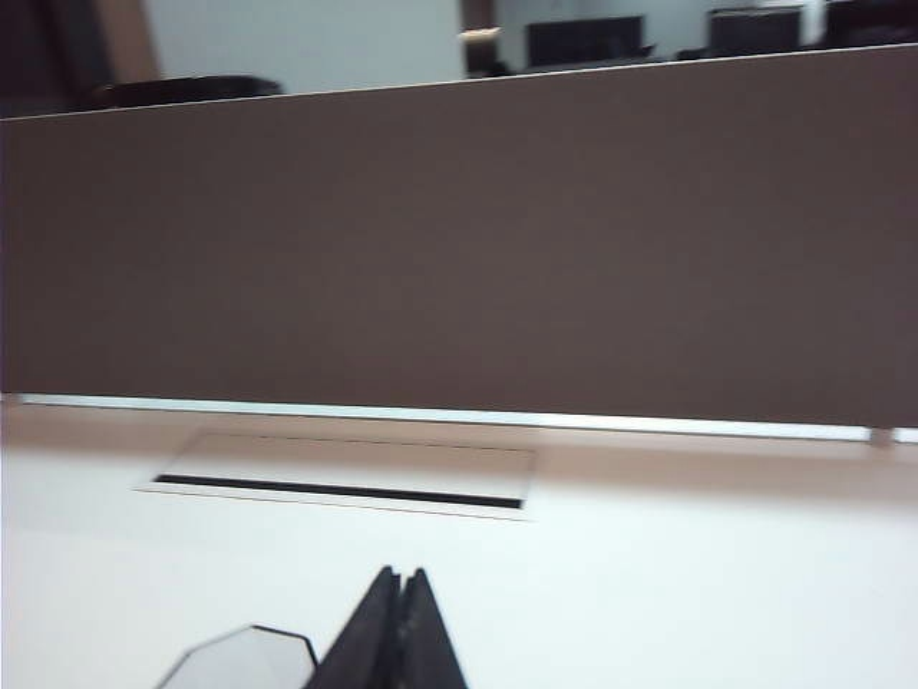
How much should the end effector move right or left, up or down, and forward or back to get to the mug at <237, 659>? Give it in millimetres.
For the jaws to reach the mug at <237, 659>, they need to travel 109 mm to the left, 226 mm down and 133 mm forward.
